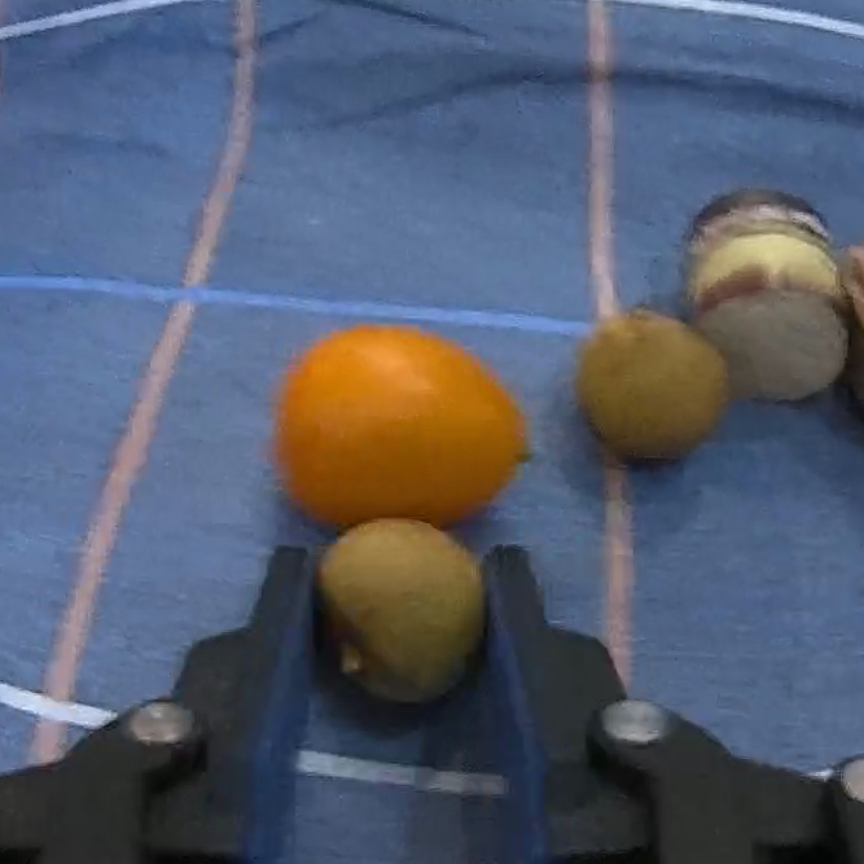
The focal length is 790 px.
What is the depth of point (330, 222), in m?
0.18
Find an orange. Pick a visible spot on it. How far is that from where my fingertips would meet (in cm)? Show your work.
Where the fingertips would meet: pixel (395, 579), depth ≈ 13.1 cm
Orange: pixel (387, 419), depth ≈ 11.7 cm
Forward = object depth - fingertip depth = 11.7 - 13.1 = -1.4 cm
Right of the fingertips ≈ -0.1 cm
Down from the fingertips ≈ -2.8 cm
Distance = sqrt(forward^2 + right^2 + down^2) = sqrt((-1.4)^2 + (-0.1)^2 + (-2.8)^2) = 3.1 cm
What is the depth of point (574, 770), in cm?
7.6
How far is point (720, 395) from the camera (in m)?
0.13
